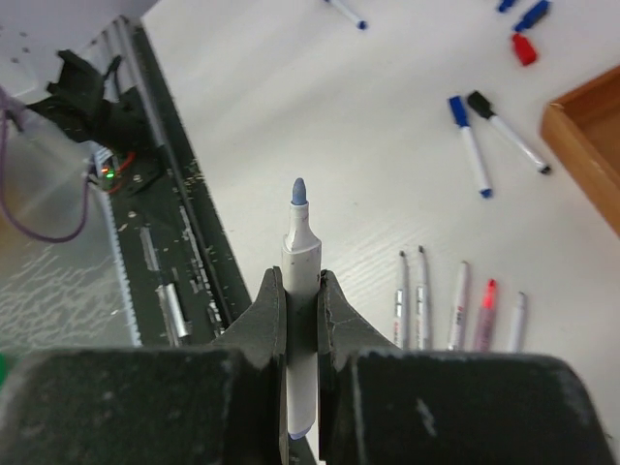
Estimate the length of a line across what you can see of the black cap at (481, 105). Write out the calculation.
Real size ≈ 3.0 cm
Edge pixels: (470, 94), (492, 116)
Size in pixels = √((492 − 470)² + (116 − 94)²) = 31 px
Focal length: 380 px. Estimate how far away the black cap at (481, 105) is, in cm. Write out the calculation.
Depth = focal length × real size / size in pixels = 380 × 3.0 / 31 = 36.8 cm
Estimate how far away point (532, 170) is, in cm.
32.7
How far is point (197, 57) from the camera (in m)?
0.574
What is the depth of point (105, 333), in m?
0.485
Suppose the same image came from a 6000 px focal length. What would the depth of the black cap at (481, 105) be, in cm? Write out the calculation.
Depth = focal length × real size / size in pixels = 6000 × 3.0 / 31 = 580.6 cm
